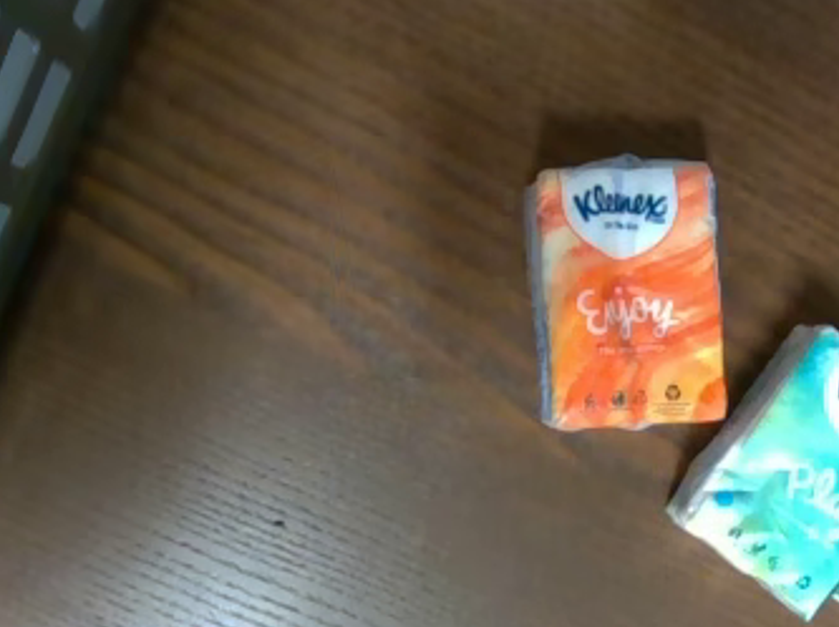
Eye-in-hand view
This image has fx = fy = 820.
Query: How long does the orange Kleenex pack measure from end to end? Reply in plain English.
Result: It's 7.5 cm long.
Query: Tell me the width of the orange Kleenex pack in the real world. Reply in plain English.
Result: 5.4 cm, roughly.
